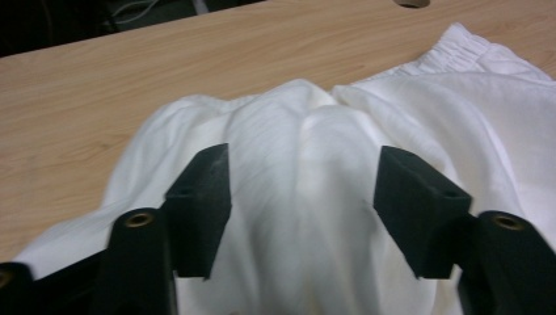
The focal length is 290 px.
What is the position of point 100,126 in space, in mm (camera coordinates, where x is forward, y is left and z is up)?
(274, 172, 30)

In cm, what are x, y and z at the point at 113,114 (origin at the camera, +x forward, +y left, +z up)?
(28.3, 16.5, 4.3)

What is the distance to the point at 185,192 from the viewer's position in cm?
7.3

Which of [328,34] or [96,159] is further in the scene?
[328,34]

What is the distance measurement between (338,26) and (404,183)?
32.2cm

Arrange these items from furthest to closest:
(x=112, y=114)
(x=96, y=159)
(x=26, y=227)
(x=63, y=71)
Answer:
(x=63, y=71), (x=112, y=114), (x=96, y=159), (x=26, y=227)

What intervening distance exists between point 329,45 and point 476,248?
0.309m

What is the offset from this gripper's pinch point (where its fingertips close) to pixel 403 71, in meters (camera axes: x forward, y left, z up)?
(0.177, -0.119, 0.096)

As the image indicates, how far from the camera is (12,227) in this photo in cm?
21.4

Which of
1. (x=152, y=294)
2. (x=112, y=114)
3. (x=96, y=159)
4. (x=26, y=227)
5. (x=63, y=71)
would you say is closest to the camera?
(x=152, y=294)

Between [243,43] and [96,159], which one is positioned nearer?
[96,159]

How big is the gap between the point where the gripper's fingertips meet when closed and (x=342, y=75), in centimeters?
21.5

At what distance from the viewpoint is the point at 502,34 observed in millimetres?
327

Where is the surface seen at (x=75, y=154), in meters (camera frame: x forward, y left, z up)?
(0.254, 0.183, 0.003)

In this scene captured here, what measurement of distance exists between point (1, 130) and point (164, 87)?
159mm

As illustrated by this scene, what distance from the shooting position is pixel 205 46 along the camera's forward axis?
0.345m

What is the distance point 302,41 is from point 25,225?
317 mm

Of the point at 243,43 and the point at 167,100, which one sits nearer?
the point at 167,100

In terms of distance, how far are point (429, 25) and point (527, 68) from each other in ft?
0.384

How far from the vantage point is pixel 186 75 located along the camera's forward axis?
31.4 centimetres

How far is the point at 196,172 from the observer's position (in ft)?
0.271

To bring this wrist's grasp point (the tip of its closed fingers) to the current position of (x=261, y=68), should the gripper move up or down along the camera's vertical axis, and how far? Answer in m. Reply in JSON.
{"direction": "up", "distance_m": 0.105}

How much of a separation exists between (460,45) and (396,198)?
299mm

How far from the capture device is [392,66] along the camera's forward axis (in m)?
0.303

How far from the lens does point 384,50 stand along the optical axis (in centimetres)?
31.9

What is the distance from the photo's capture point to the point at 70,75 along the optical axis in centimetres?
32.6

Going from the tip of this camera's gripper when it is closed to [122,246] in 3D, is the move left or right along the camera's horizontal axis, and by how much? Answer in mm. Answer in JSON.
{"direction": "left", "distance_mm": 42}
